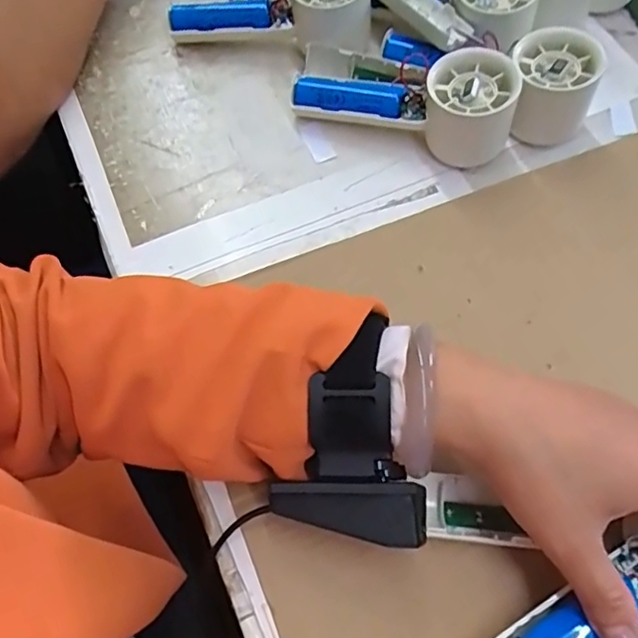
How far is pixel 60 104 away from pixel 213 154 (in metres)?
0.12

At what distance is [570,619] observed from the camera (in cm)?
26.3

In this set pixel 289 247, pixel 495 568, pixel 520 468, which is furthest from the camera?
pixel 289 247

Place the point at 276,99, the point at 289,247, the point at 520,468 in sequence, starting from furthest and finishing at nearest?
1. the point at 276,99
2. the point at 289,247
3. the point at 520,468

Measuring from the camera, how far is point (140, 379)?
257 mm

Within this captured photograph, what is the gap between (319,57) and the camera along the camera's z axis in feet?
1.40

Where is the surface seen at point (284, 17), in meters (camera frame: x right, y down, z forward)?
(-0.026, -0.225, 0.434)

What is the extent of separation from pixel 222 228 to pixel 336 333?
0.16 m

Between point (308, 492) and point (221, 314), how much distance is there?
9.1cm

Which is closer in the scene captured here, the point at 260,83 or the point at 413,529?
the point at 413,529

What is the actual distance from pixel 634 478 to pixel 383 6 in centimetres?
37.6

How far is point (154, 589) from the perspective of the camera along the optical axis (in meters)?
0.30

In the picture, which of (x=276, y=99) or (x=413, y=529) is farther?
(x=276, y=99)

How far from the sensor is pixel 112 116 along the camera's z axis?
1.363ft

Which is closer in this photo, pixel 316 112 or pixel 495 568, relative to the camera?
pixel 495 568

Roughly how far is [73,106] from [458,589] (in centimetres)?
39.8

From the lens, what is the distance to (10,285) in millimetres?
274

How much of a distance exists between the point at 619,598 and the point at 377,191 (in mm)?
269

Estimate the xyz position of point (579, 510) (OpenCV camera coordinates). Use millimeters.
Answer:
(104, 76, 233)

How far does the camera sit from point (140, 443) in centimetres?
26.9

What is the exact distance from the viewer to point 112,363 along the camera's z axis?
0.26m

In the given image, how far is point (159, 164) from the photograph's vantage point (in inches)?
15.80

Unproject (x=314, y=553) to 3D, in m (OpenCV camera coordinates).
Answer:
(-0.002, 0.119, 0.296)
